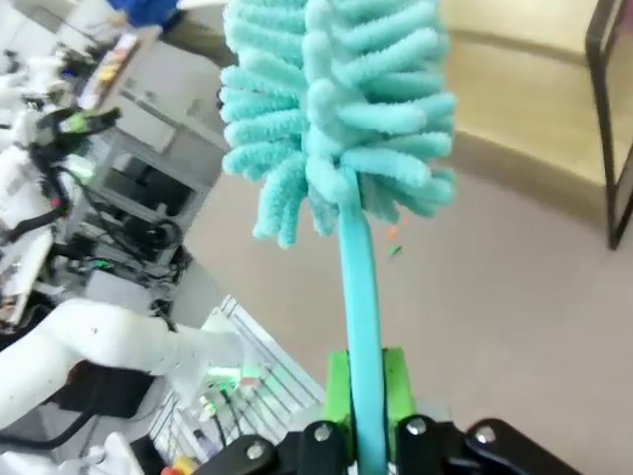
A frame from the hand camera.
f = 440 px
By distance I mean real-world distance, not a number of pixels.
How long would a straight line from point 191,307 to point 546,371 be? No need to be exact. Answer: Best guess: 1994 mm.
Give me the range from the camera to point 609,175. No need to be exact. Answer: It's 318 mm away.
how far away is point 537,306 from the camera in this shot
No need to be exact. Answer: About 494 mm from the camera.
point 462,264 or point 546,371 nearer to camera Answer: Point 546,371 is closer.
Relative to the camera, is point 479,199 farther off than point 191,307? Reply YES or NO. Answer: NO
Tell me the distance from the camera to point 167,63. No need to be exact. Answer: Roughly 3583 mm.
